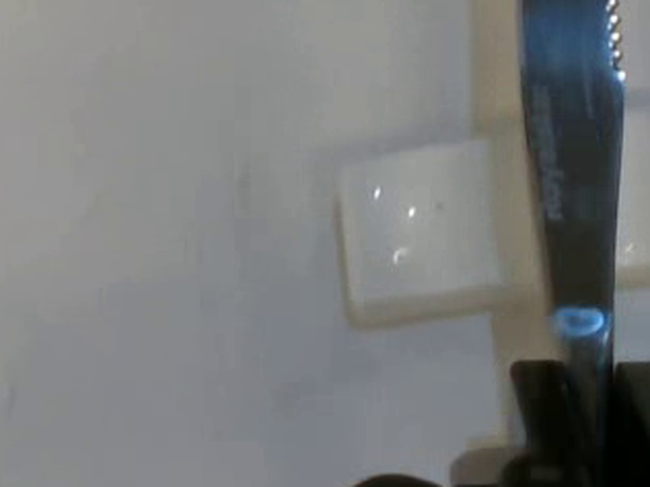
In this image, which is closer: the knife @ (x=570, y=93) or the point at (x=110, y=469)?
a) the knife @ (x=570, y=93)
b) the point at (x=110, y=469)
=> a
depth from camera for the point at (x=291, y=38)
a) 113.1 cm
b) 28.3 cm
c) 14.2 cm
d) 56.6 cm
=> b
Find the real distance, not the image one, between the knife @ (x=570, y=93) and the point at (x=110, y=469).
a) 7.6 cm
b) 26.9 cm
c) 14.3 cm
=> c
how far away is the point at (x=116, y=418) from the camera in this shot
a) 55.7 cm
b) 27.3 cm
=> b
Distance, the point at (x=186, y=475) to the point at (x=116, y=418)?
a) 4.4 cm
b) 2.1 cm
=> b
Checking: how far is the point at (x=64, y=118) from my camera right now?
a) 16.1 cm
b) 29.3 cm
c) 8.8 cm
=> b
